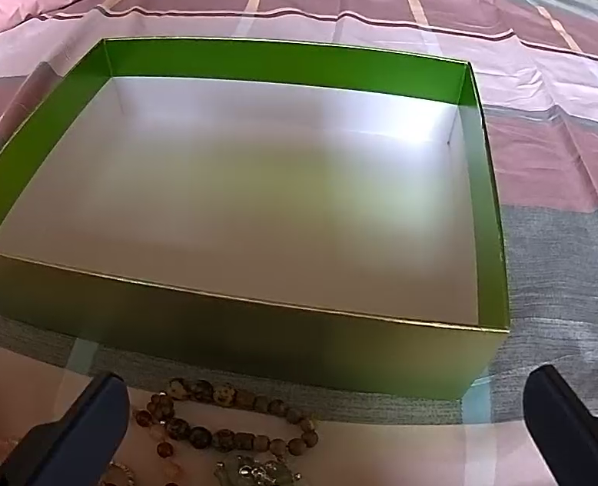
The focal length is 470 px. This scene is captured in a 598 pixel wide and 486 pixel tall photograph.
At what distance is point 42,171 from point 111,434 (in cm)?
24.0

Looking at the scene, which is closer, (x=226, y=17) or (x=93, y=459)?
(x=93, y=459)

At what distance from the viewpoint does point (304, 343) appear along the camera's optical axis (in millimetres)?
190

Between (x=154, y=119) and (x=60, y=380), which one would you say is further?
(x=154, y=119)

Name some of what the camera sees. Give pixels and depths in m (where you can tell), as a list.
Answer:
- brown bead bracelet [226, 414]
- empty green box [243, 337]: 0.195 m
- green pendant [263, 480]: 0.191 m

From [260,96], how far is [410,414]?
0.237m

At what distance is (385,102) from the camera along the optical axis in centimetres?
31.9

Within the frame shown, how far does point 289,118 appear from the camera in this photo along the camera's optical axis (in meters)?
0.341

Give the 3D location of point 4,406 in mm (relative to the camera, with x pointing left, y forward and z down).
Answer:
(162, 211, 89)

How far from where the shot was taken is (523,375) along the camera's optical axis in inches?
8.67

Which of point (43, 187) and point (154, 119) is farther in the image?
point (154, 119)

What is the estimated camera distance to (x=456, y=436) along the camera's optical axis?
0.204m

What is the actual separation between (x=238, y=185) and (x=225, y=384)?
0.140m

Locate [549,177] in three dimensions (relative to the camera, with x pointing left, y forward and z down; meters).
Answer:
(-0.187, 0.317, -0.049)

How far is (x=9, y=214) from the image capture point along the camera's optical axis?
25.1cm

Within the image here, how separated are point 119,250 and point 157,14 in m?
0.368

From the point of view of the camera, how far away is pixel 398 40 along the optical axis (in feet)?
1.488

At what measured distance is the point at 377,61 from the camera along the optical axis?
0.975 ft
